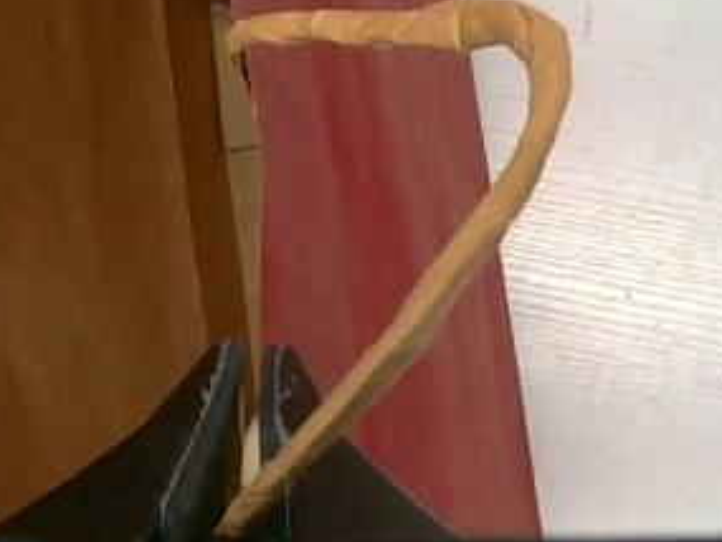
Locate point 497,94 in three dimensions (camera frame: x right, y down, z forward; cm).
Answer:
(5.7, -7.4, 41.9)

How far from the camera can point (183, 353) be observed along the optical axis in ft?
1.161

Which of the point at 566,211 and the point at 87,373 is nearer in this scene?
the point at 87,373

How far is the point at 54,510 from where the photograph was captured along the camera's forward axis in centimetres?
7.9

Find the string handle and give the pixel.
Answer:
[545, 94]

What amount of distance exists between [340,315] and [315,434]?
0.073m

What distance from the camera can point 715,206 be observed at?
402 mm

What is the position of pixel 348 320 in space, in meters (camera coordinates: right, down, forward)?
(-0.002, 0.009, 0.175)

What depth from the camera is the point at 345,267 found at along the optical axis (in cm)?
18.1

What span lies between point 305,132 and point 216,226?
0.222 metres

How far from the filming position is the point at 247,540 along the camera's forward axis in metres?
0.092

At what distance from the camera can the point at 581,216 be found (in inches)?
16.17

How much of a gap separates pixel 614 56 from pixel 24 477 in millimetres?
285

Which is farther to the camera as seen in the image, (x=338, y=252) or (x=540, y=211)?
(x=540, y=211)

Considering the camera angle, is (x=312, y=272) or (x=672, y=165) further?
(x=672, y=165)

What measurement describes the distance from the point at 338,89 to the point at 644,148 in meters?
0.246

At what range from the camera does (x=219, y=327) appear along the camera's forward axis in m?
0.375

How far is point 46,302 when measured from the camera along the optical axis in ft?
0.950
